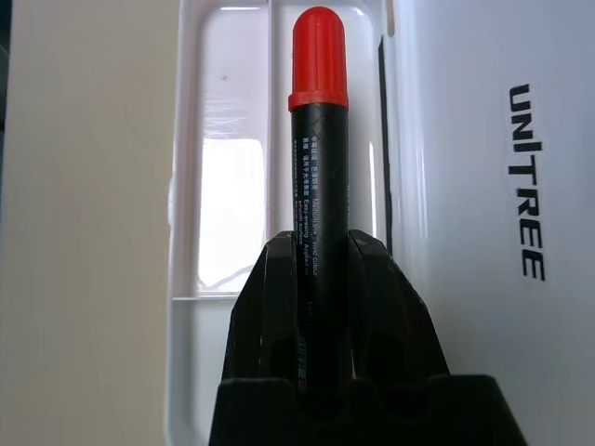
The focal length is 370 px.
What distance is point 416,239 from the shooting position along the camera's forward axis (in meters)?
0.142

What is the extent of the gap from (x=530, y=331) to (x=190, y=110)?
15.4cm

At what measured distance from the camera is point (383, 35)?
163 mm

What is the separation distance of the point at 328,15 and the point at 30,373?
186 millimetres

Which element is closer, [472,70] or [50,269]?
[472,70]

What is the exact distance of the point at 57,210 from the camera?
0.545 feet

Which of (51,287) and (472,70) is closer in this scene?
(472,70)

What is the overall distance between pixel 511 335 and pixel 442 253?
36mm

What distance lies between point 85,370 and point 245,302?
0.106 m

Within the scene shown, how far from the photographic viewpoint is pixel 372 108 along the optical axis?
163mm

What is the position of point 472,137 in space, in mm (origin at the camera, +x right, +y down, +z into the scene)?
(57, -27, 115)

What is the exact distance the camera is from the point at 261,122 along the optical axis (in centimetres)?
16.6

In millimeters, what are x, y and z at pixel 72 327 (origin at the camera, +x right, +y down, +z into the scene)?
(-95, 45, 158)

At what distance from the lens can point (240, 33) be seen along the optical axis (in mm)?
172

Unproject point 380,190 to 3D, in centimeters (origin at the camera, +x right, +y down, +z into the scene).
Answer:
(3.7, -1.4, 15.6)

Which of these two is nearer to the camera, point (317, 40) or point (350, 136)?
point (317, 40)

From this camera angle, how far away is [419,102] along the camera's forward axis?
145 millimetres

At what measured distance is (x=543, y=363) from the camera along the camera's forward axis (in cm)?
8.9

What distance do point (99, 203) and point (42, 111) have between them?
0.055m

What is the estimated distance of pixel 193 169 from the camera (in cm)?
16.5

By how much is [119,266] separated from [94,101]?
79mm
